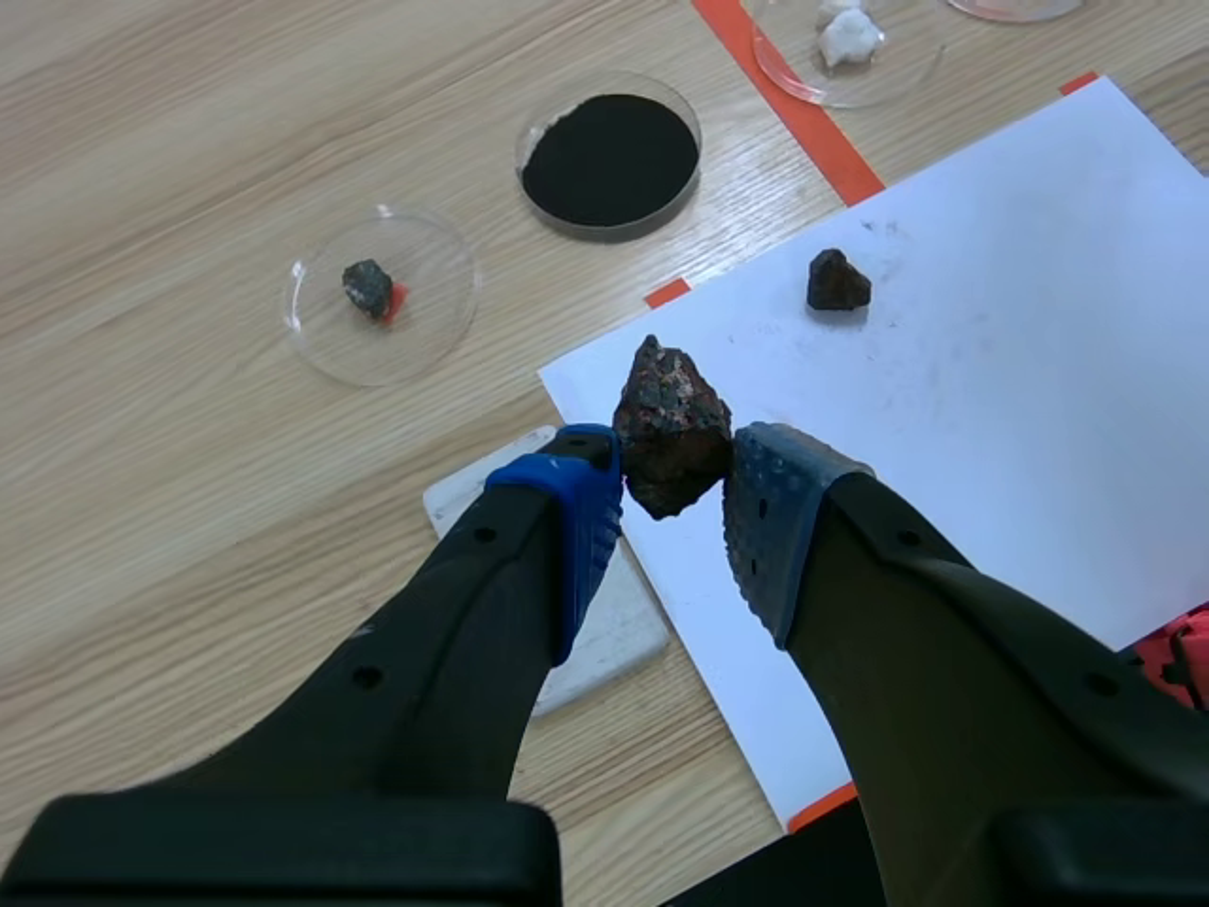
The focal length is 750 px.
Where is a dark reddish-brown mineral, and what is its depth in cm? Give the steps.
Position in the image: (837, 288)
Edges: (809, 280), (868, 280)
Size in the image = 868 - 809 = 59 px
Physical size ≈ 2.4 cm
Distance = focal length * physical size / size in the image = 750 * 2.4 / 59 = 30.5 cm
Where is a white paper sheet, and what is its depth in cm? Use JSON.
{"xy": [1017, 382], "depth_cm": 29.7}
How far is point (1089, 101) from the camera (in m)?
0.331
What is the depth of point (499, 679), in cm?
9.6
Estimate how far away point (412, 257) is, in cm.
34.4
